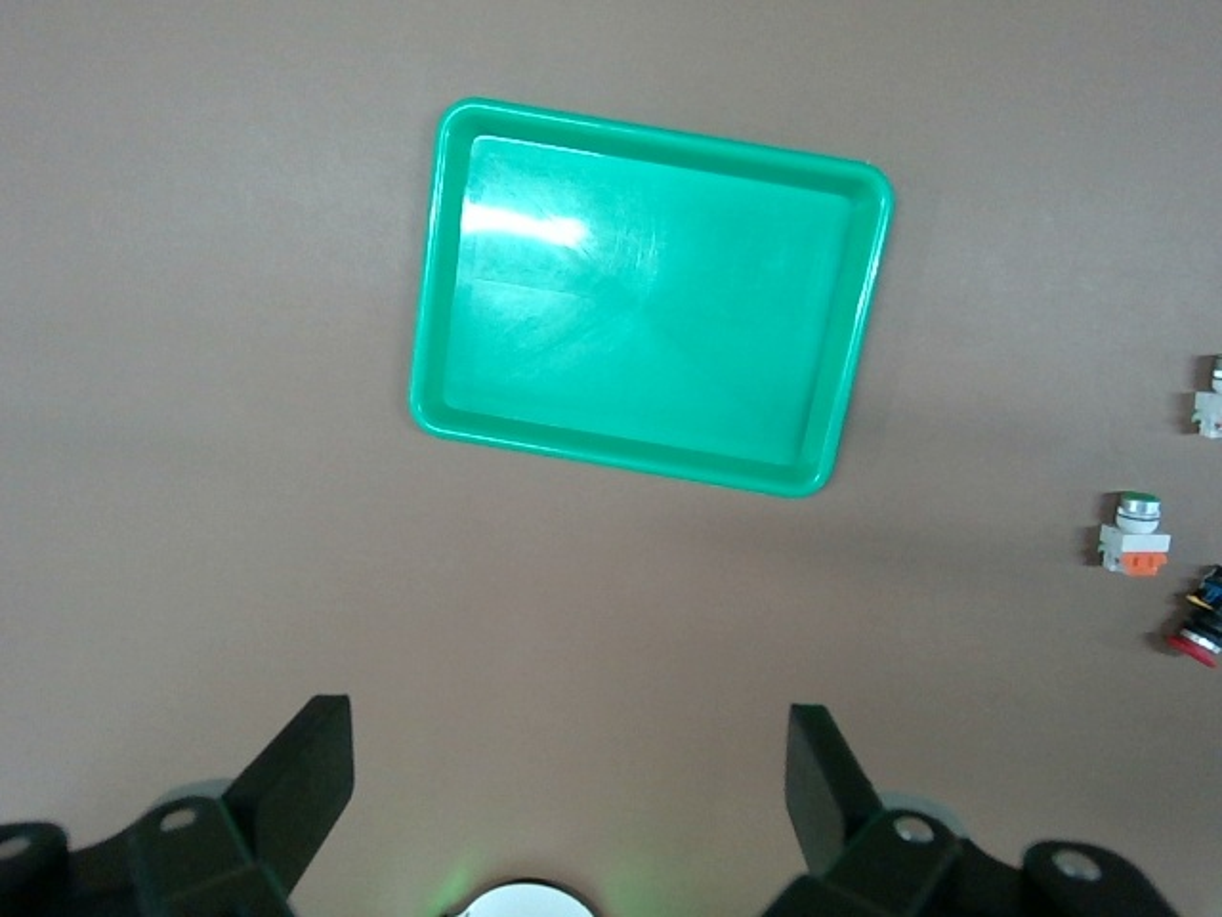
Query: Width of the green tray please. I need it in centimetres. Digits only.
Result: 33.6
